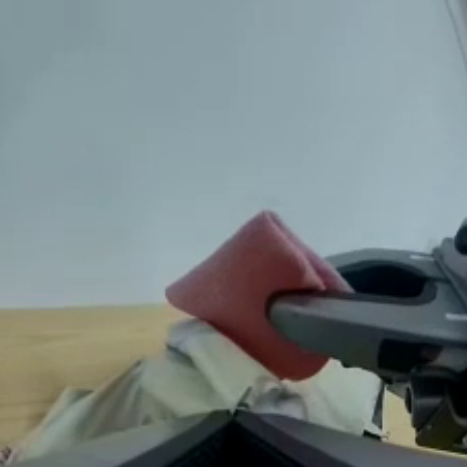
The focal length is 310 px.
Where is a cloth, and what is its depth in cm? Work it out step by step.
Pixel: (240, 279)
Edges: (232, 340), (315, 254)
Span in the image = √((315 − 232)² + (340 − 254)²) = 120 px
Actual span ≈ 6.7 cm
Distance = focal length × actual span / span in the image = 310 × 6.7 / 120 = 17.3 cm
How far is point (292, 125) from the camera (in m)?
0.64
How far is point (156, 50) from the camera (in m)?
0.41
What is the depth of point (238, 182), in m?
0.60
